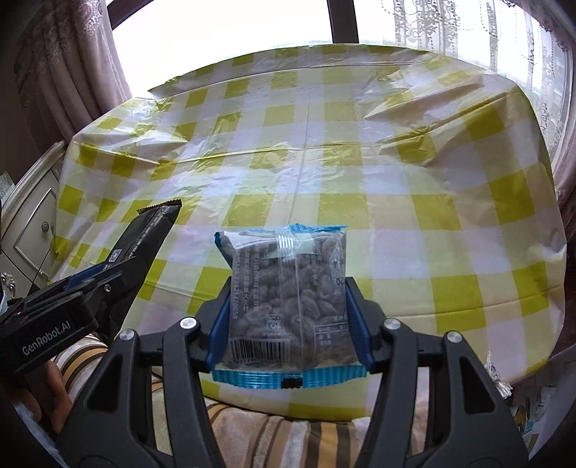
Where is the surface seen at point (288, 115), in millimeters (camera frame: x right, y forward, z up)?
(-5, 367, 196)

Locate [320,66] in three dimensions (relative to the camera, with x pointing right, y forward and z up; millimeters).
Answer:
(63, 388, 340)

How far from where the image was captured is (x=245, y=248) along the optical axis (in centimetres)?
10.7

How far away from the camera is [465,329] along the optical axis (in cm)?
12.6

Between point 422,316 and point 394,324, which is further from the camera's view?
point 422,316

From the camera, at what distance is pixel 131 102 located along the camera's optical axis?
1.417 ft

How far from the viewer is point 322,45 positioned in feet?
1.281

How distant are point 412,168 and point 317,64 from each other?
322 mm

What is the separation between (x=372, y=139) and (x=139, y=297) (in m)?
0.379

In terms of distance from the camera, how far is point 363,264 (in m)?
0.190

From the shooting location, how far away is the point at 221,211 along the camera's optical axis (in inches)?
10.62

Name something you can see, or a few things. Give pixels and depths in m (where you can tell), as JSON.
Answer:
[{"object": "black pack", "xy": [148, 234], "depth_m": 0.140}, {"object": "white cabinet", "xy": [32, 223]}, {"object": "striped cushion", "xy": [252, 432]}, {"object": "clear snack bag", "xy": [288, 284]}]

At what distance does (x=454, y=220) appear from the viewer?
0.198 meters

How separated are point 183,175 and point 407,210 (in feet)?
1.147

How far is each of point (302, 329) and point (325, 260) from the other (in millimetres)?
36

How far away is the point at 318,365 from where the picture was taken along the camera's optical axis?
87mm

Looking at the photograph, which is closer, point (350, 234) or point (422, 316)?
point (422, 316)

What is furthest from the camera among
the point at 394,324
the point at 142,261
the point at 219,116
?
the point at 219,116
